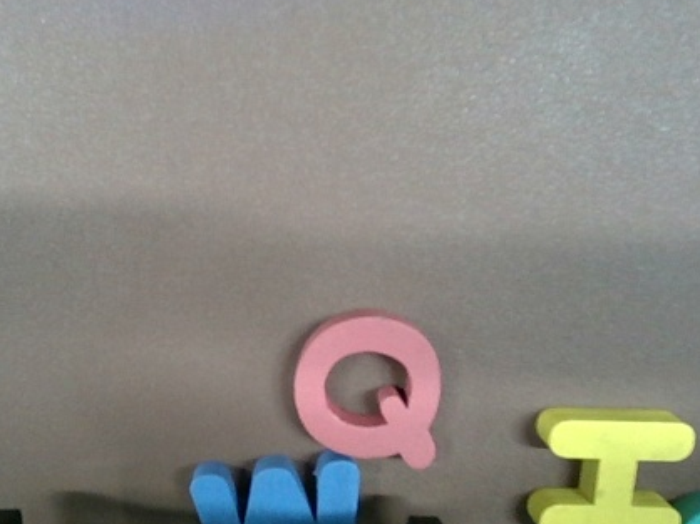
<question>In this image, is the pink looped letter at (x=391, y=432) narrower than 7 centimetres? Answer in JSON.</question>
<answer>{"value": true}</answer>
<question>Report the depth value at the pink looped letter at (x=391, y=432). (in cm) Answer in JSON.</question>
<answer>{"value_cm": 14.5}</answer>
